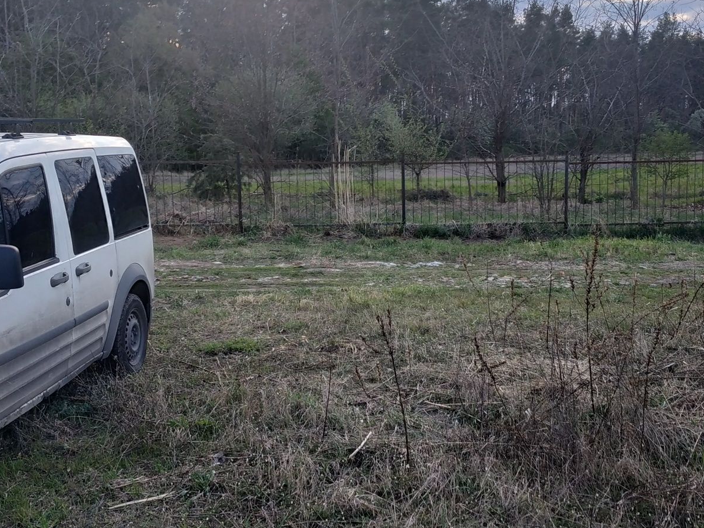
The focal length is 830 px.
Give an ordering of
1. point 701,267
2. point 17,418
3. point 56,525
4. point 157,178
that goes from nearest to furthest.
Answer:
point 56,525 < point 17,418 < point 701,267 < point 157,178

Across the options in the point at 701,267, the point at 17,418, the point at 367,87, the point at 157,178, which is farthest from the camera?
the point at 367,87

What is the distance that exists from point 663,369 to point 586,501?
2044 millimetres

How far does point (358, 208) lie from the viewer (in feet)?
55.4

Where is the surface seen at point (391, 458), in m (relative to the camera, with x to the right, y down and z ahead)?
(0.23, 1.09, 4.72)

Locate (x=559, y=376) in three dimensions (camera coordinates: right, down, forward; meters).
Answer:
(1.32, 0.71, 5.30)

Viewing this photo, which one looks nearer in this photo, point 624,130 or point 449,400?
point 449,400

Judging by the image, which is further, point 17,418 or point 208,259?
point 208,259

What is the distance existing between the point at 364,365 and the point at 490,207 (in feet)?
35.7

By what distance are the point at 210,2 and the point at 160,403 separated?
123ft

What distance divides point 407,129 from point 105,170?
49.2 ft

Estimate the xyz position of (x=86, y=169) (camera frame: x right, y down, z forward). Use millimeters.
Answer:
(-1927, -692, 6098)

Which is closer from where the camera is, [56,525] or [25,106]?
[56,525]

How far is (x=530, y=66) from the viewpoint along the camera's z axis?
794 inches

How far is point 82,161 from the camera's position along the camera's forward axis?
19.9ft

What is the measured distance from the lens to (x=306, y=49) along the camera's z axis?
92.4ft

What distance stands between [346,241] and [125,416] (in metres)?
10.5

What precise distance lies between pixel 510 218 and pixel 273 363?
10413 millimetres

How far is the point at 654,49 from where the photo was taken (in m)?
22.8

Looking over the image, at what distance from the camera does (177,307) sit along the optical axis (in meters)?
9.49

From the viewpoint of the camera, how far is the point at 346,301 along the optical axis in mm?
9294

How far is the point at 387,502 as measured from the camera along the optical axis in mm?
4220

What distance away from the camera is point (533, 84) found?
832 inches
